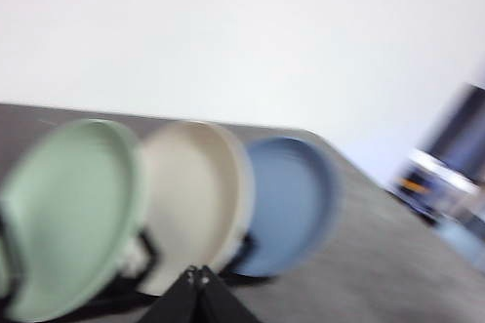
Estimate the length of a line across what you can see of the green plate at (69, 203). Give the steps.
Real size ≈ 20.3 cm
Edge pixels: (11, 318), (114, 122)
Size in the image = √((114 - 11)² + (318 - 122)²) = 221 px
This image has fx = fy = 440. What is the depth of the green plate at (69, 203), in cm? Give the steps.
Distance = focal length × real size / size in the image = 440 × 20.3 / 221 = 40.4 cm
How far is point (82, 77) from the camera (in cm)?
77.5
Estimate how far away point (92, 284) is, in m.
0.370
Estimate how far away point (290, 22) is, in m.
0.915
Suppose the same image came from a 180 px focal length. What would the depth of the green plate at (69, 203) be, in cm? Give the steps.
Distance = focal length × real size / size in the image = 180 × 20.3 / 221 = 16.5 cm
